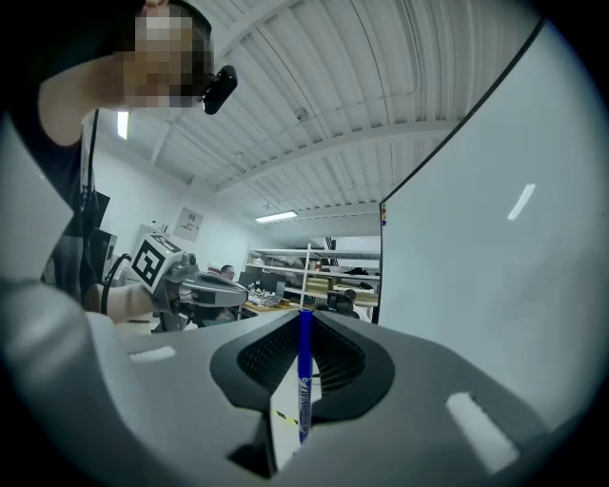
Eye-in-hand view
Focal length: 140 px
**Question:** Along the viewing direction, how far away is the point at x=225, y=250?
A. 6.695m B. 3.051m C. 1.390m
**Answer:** B

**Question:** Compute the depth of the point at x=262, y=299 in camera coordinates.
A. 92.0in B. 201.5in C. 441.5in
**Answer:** A

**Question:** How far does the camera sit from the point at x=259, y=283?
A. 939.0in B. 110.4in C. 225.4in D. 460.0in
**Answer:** B

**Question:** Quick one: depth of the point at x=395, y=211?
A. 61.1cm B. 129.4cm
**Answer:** A

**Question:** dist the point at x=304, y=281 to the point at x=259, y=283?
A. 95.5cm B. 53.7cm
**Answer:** A

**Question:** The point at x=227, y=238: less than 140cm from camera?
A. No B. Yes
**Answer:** A

